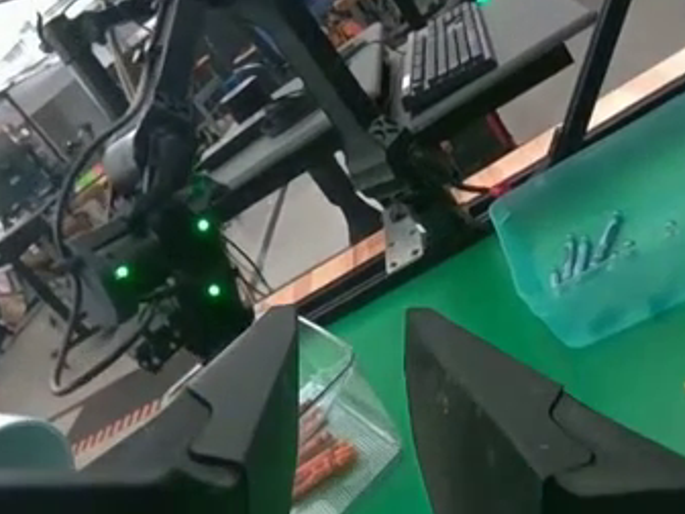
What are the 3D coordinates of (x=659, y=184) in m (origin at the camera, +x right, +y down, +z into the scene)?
(0.295, -0.069, 0.636)

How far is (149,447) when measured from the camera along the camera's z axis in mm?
62

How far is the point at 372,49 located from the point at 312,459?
0.883 meters

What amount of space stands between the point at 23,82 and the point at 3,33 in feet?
1.195

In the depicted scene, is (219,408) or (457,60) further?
(457,60)

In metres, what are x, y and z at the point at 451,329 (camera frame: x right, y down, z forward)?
(0.016, 0.010, 0.098)

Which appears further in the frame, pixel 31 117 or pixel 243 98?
pixel 31 117

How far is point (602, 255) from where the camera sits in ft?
1.973

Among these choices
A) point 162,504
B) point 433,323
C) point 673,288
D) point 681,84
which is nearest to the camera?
point 162,504

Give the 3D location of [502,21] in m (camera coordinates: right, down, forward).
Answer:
(0.292, -0.434, 1.214)

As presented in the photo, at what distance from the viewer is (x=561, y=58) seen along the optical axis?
1024 millimetres

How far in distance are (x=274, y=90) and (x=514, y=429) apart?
145.0cm

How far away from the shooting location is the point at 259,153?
3.873 ft

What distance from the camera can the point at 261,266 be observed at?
372.4 cm

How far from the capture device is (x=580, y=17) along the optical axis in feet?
3.291

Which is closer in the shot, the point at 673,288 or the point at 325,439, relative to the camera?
the point at 673,288

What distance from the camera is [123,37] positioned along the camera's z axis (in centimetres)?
116.7

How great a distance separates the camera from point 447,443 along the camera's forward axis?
0.087m

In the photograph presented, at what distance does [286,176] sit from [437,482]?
1082 mm

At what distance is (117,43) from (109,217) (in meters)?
0.766

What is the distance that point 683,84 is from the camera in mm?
720

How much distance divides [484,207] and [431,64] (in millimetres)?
434

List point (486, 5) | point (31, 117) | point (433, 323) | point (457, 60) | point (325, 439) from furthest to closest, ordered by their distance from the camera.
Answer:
point (31, 117), point (486, 5), point (457, 60), point (325, 439), point (433, 323)
